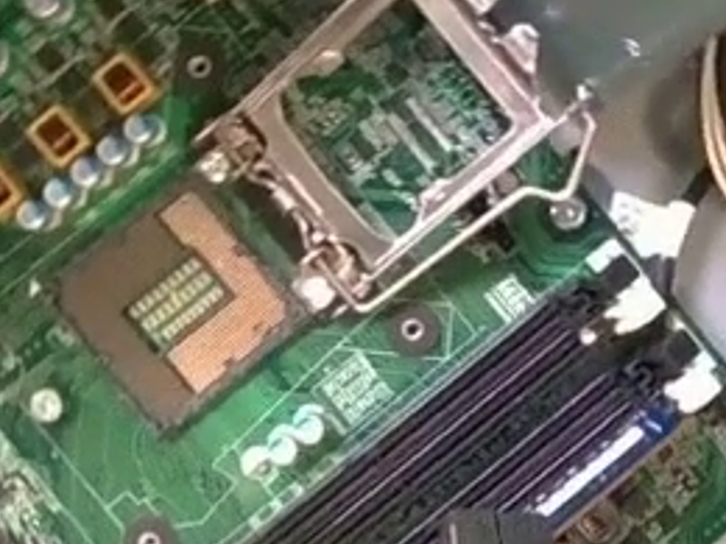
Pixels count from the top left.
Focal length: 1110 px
Q: Need depth of the processor socket at <180, 297> from the camera. (Unit: mm) Just the number.
A: 245
Q: Is the camera more than 600 mm away from the spot at <261, 196>? Write 1 for yes and 0 for no.
A: 0
Q: Say whether the spot at <269, 291> is located less than 300 mm from the camera that shot this. Write 1 for yes and 0 for no.
A: 1
Q: Please tell me the depth of the ram at <610, 458> as seen from the camera. (Unit: mm) Just the number.
A: 225
Q: Checking: how far is the spot at <308, 1> from my camera right now? (Unit: mm) Just the number.
A: 243
